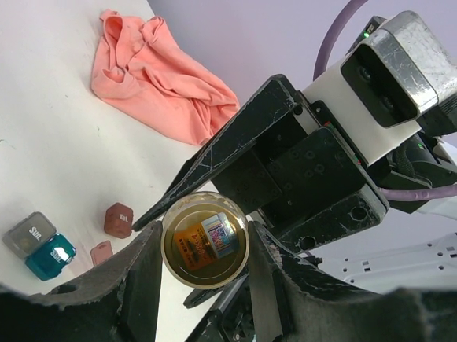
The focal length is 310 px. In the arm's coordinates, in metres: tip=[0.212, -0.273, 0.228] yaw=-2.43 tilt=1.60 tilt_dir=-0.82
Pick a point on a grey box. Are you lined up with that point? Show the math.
Grey box: at (35, 231)
Going straight down, the gripper lands at: (205, 227)
Gap right in the image ≈ -0.016 m
Gap up in the image ≈ 0.073 m
Image right, in the arm's axes = (cos(yaw), sin(yaw)) = (cos(-2.43), sin(-2.43)) = (-0.757, -0.653)
Image up, in the arm's axes = (-sin(yaw), cos(yaw)) = (0.653, -0.757)
Move = gap right * image right + gap up * image up = -0.016 * (-0.757, -0.653) + 0.073 * (0.653, -0.757) = (0.060, -0.045) m
New position = tip + move = (0.212, -0.273) + (0.060, -0.045) = (0.272, -0.318) m
Length of the move = sqrt(0.060^2 + (-0.045)^2) = 0.075 m
Lined up (within 0.02 m)? 0.075 >= 0.02, so no
